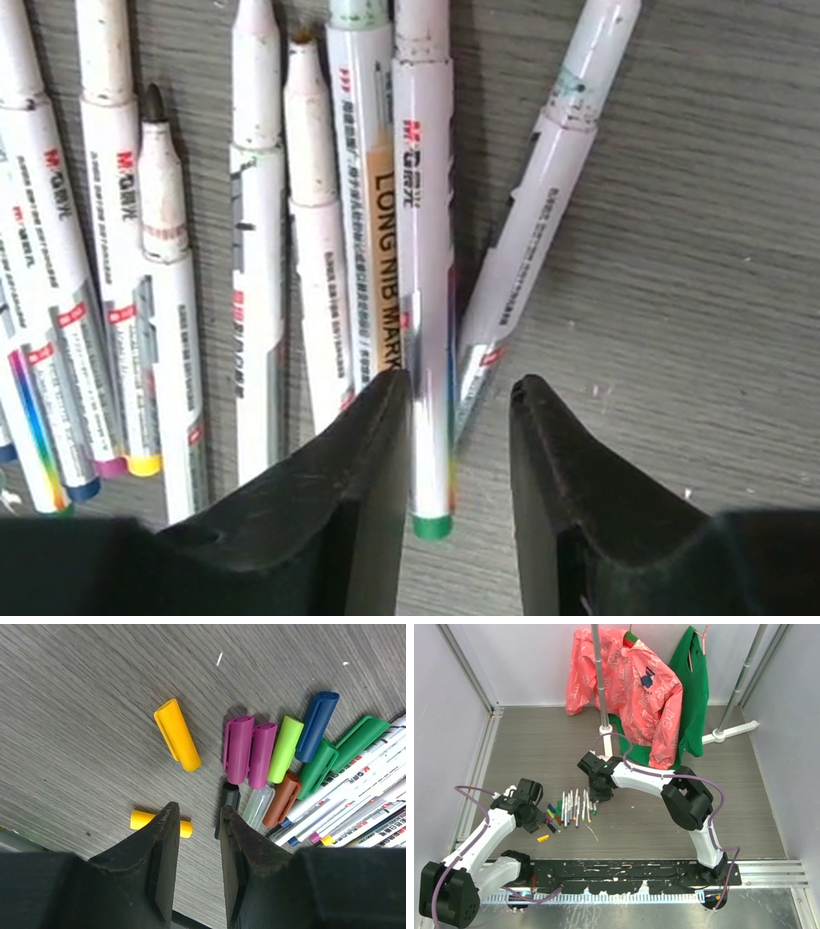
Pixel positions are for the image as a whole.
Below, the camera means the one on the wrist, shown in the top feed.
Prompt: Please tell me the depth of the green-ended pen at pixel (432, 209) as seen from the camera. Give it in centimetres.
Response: Approximately 14.2 cm

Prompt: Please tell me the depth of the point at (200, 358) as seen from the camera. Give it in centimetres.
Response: Approximately 18.6 cm

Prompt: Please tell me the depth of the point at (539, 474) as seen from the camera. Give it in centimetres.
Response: Approximately 9.4 cm

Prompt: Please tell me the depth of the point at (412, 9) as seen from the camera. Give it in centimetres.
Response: Approximately 12.6 cm

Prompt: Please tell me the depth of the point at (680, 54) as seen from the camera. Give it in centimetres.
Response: Approximately 12.4 cm

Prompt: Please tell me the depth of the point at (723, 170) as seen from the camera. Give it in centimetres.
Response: Approximately 13.2 cm

